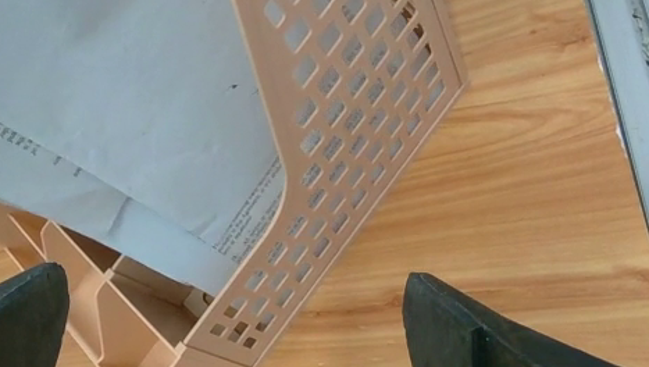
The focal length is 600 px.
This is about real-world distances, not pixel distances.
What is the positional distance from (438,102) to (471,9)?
0.095 m

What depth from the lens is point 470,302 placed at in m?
0.118

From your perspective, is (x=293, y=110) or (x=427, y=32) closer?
(x=293, y=110)

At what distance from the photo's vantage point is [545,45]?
1.412ft

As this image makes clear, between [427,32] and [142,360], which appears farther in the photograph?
[142,360]

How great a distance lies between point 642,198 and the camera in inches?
14.75

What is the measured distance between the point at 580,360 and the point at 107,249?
1.275 feet

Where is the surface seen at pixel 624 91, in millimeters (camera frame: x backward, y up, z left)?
(-408, 59, -191)

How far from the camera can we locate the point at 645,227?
361mm

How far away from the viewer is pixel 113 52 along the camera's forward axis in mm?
268

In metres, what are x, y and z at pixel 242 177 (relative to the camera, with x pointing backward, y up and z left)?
(-0.342, 0.003, 0.048)

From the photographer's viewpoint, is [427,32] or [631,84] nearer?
[427,32]

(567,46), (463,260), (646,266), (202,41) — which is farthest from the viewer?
(567,46)

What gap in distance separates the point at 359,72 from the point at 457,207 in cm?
12.2

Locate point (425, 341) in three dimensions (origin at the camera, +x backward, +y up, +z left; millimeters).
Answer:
(-128, -33, -21)

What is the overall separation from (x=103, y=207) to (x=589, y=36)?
33.3 cm

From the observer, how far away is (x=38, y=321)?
12.2 centimetres

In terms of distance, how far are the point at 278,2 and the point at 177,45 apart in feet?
0.184

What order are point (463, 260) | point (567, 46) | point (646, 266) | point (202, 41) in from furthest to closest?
point (567, 46) > point (463, 260) > point (646, 266) > point (202, 41)

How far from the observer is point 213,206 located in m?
0.335

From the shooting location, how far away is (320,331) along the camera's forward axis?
15.85 inches

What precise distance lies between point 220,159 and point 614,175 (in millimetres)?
236

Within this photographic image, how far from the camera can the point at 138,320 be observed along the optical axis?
41.1 cm
